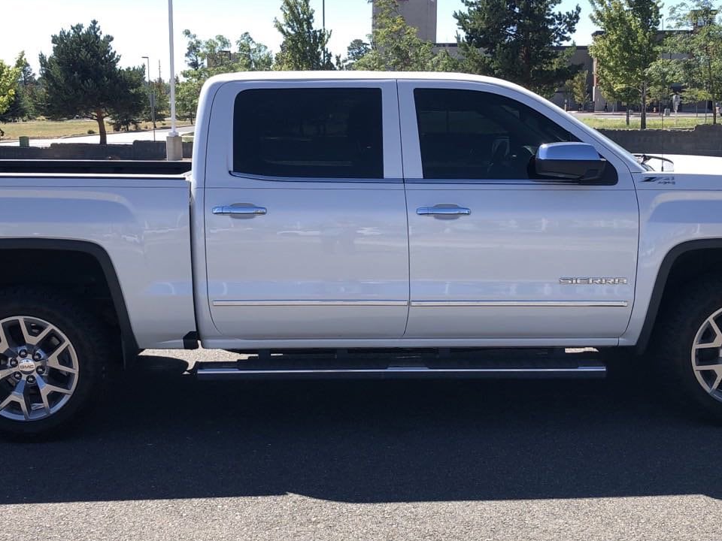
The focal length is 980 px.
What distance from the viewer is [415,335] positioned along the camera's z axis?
558cm

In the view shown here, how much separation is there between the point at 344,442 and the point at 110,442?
4.31 feet

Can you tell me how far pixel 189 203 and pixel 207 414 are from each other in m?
1.45

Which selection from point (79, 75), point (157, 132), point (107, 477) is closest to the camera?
point (107, 477)

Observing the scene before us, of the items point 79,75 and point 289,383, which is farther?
point 79,75

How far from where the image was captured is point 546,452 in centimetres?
528

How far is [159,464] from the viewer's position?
5133 millimetres

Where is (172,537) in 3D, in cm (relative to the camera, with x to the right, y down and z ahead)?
(-82, 116, 423)

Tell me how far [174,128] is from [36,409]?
28.7 m

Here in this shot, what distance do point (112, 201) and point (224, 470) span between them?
1570 millimetres

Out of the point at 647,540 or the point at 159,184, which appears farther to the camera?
the point at 159,184

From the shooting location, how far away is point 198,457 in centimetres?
525

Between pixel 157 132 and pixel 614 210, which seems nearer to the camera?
pixel 614 210

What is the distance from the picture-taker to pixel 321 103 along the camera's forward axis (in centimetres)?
564

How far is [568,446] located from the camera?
17.6 feet

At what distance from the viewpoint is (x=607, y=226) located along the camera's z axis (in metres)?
5.47

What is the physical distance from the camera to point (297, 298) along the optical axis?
5418 mm

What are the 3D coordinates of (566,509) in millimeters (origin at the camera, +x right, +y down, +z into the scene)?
(943, 1098, 4502)

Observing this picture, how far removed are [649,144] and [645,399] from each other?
29364 mm

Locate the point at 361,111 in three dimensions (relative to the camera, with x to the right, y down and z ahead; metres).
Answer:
(0.00, -0.92, 5.64)

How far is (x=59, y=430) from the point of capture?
5.45 m

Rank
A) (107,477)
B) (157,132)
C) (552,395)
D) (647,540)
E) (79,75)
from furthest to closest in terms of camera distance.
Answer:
1. (157,132)
2. (79,75)
3. (552,395)
4. (107,477)
5. (647,540)

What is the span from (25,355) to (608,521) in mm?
3215
